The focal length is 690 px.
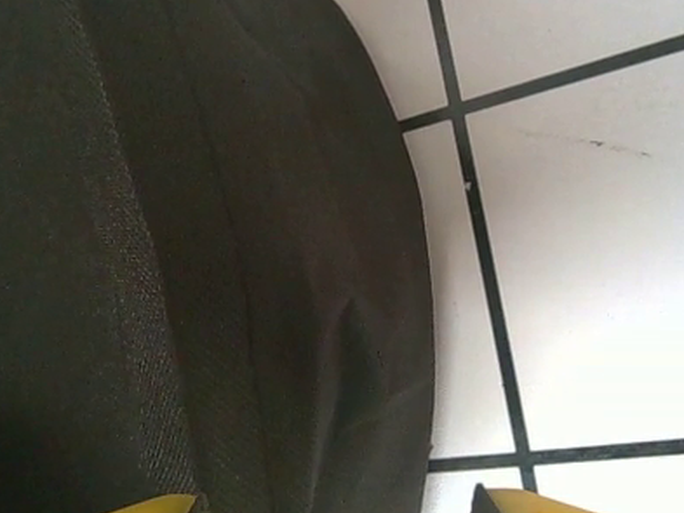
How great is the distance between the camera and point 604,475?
181mm

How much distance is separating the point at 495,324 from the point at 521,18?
85 mm

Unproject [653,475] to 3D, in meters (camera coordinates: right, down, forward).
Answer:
(0.080, 0.056, 0.176)

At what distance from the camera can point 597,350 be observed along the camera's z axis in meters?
0.183

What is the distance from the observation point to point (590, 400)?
18.3 centimetres

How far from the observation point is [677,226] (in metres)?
0.176

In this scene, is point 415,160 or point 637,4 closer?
point 637,4

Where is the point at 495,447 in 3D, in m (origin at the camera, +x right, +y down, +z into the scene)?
(0.043, 0.054, 0.193)

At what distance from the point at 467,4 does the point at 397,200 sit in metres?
0.060

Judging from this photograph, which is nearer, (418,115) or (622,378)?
(622,378)

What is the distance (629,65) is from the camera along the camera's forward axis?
18.1 cm

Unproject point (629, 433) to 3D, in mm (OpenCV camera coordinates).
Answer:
(75, 46, 179)

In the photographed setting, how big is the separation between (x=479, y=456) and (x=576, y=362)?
39mm

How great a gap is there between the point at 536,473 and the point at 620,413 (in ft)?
0.093

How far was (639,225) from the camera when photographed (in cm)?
17.9

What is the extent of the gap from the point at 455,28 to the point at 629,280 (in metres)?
0.086

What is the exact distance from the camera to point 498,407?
0.634 ft

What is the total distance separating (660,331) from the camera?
17.7cm

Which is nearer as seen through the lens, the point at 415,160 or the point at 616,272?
the point at 616,272

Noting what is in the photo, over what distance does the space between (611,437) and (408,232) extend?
0.077m

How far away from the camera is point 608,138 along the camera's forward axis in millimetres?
183
